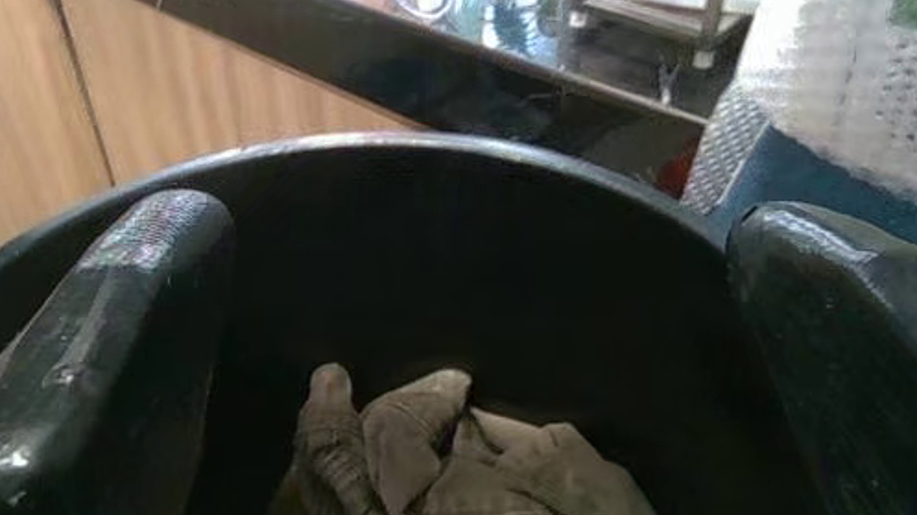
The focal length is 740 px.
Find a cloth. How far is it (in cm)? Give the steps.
Pixel: (484, 501)
Endpoints: (284, 478), (633, 482)
Apparent span = √((633 − 284)² + (482 − 478)²) = 349 px
True span ≈ 15.7 cm
Distance from the camera = focal length × true span ÷ apparent span = 740 × 15.7 ÷ 349 = 33.3 cm
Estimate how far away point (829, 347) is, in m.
0.079
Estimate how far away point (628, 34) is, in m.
0.574
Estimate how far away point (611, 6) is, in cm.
56.4
